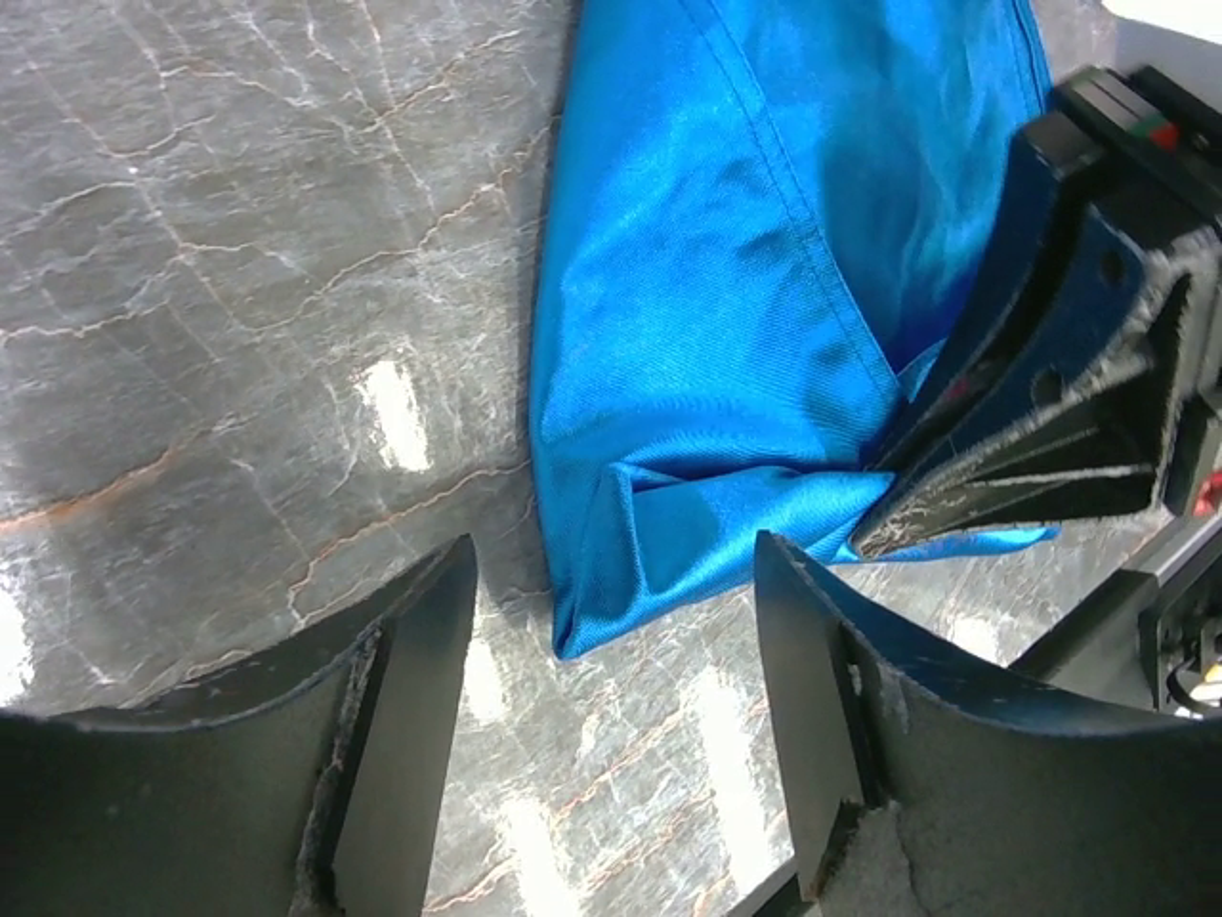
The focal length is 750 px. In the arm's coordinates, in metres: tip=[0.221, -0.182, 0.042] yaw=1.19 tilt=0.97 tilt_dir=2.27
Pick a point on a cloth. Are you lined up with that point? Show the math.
Cloth: at (778, 176)
Spot straight below the gripper: (537, 533)
Offset right in the picture: about 0.071 m
Offset up in the picture: about 0.092 m
Picture right, in the arm's axes = (cos(yaw), sin(yaw)) = (cos(1.19), sin(1.19)) = (0.372, 0.928)
Picture up, in the arm's axes = (-sin(yaw), cos(yaw)) = (-0.928, 0.372)
Move = offset right * picture right + offset up * picture up = 0.071 * (0.372, 0.928) + 0.092 * (-0.928, 0.372) = (-0.059, 0.100) m
New position = tip + move = (0.221, -0.182) + (-0.059, 0.100) = (0.162, -0.082) m
Length of the move = sqrt((-0.059)^2 + 0.100^2) = 0.116 m
Lined up (within 0.02 m)? 0.116 >= 0.02, so no
